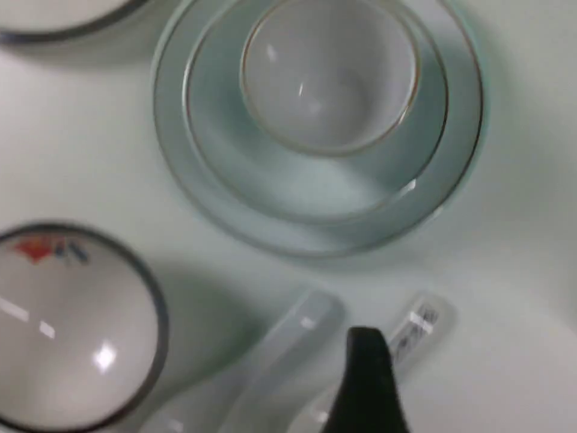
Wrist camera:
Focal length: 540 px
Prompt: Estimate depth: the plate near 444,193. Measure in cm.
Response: It's roughly 30.7 cm from the lens.

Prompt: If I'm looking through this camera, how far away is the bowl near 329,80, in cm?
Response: I'd say 30.7 cm.

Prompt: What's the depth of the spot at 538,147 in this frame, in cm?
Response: I'd estimate 30.7 cm.

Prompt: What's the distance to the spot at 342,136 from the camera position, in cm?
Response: Around 30.6 cm.

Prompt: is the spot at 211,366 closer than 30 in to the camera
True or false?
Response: True

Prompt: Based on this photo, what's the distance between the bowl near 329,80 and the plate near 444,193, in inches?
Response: Roughly 3.6 in.

